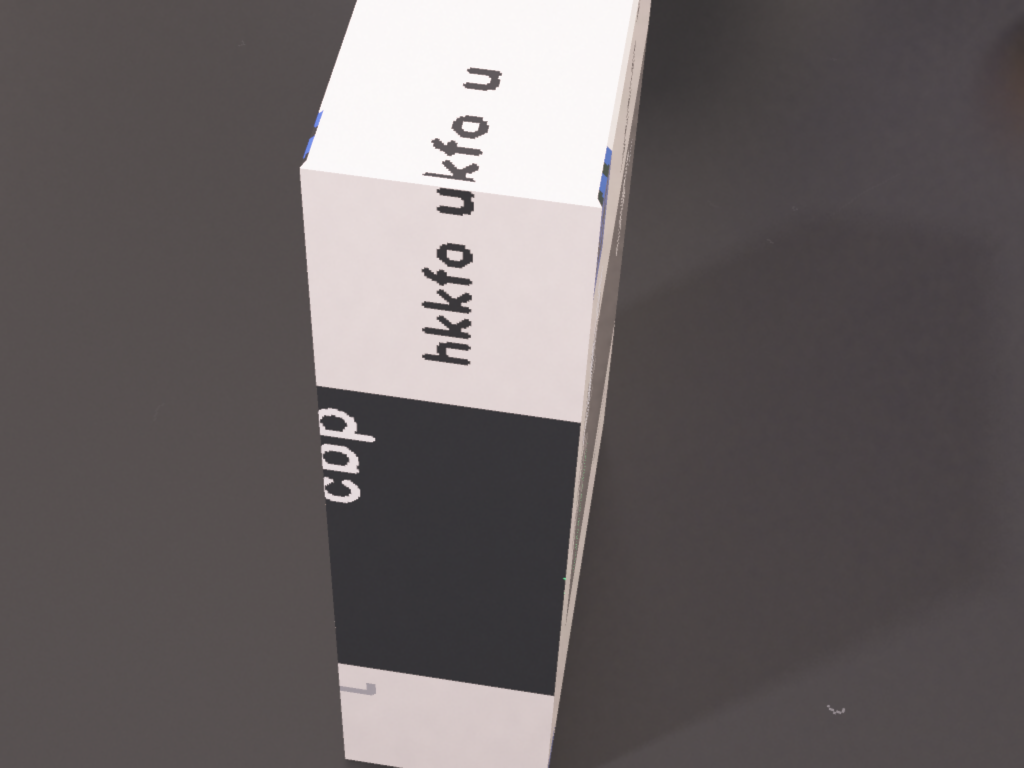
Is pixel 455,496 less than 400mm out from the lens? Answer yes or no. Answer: yes
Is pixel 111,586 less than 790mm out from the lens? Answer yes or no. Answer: yes
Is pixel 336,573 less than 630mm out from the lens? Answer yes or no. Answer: yes
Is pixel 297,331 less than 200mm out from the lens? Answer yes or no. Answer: no
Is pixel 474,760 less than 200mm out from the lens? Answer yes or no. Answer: no
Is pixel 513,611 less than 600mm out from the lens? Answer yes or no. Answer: yes
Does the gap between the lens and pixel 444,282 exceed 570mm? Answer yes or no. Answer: no
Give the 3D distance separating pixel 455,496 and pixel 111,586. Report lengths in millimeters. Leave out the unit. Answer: 126
